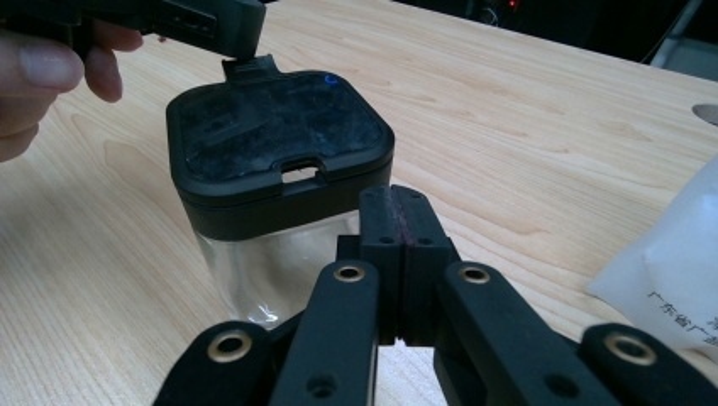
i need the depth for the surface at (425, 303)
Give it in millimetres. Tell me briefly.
That's 75 mm.
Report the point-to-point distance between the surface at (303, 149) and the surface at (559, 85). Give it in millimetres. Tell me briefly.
Roughly 336 mm in a straight line.
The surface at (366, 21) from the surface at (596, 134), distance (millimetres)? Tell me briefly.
Straight line: 325 mm.
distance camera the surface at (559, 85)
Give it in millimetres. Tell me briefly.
Approximately 358 mm.
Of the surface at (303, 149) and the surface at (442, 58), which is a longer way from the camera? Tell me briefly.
the surface at (442, 58)
